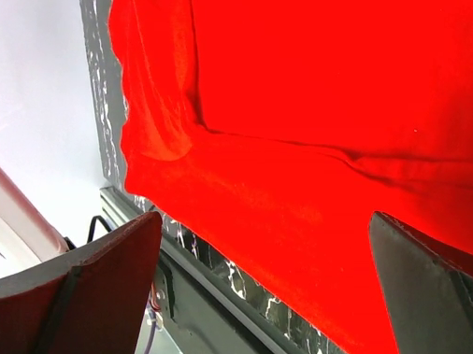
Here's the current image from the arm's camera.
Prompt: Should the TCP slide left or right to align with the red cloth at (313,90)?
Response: Right

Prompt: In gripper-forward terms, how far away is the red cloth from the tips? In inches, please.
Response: 3.2 in

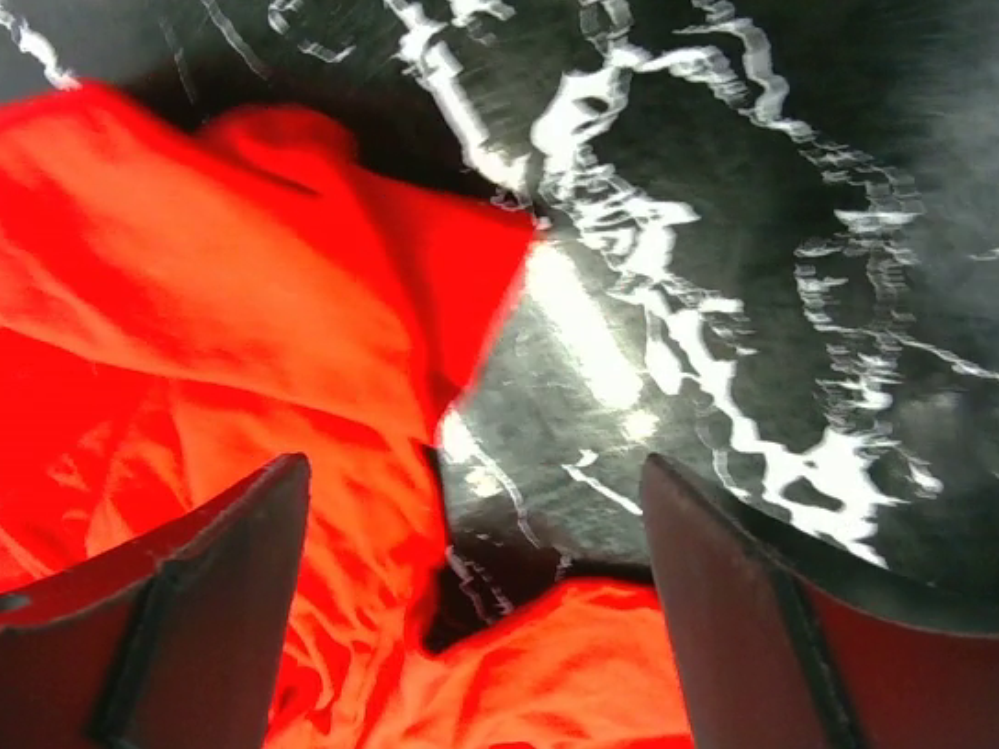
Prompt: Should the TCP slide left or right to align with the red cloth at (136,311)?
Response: Left

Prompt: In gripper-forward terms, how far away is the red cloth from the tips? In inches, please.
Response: 2.2 in

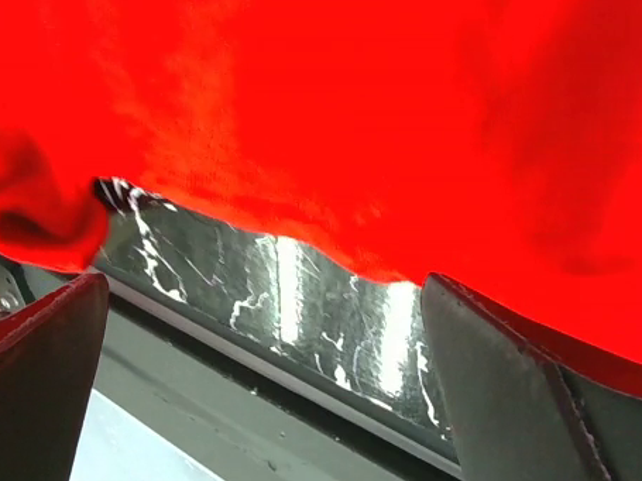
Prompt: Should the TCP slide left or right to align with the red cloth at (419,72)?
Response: Right

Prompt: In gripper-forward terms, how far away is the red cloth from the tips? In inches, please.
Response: 1.6 in

